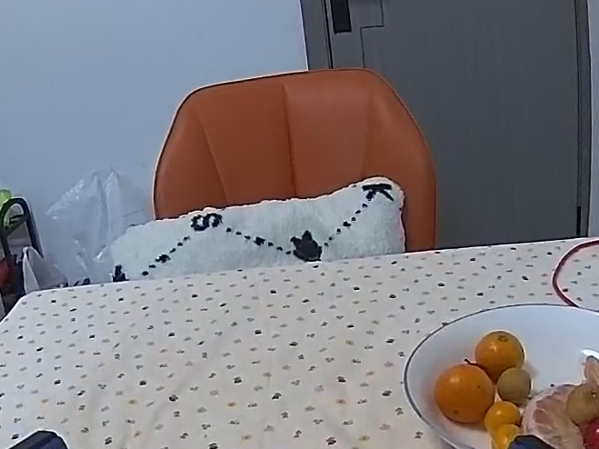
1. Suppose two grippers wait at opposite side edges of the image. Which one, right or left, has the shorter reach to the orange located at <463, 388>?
Right
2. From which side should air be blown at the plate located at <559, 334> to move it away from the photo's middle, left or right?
Left
